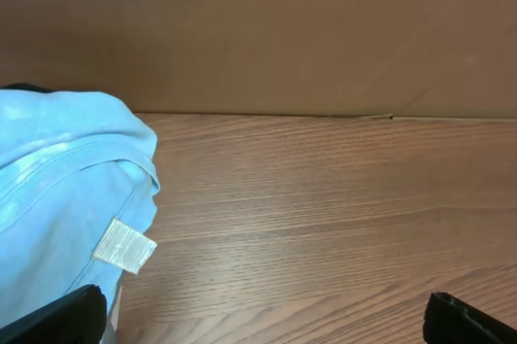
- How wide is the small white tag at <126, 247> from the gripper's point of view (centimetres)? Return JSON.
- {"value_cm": 2.6}
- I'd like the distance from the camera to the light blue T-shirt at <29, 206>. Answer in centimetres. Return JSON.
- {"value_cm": 20.7}
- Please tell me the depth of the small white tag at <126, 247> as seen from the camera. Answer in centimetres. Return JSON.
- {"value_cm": 23.1}
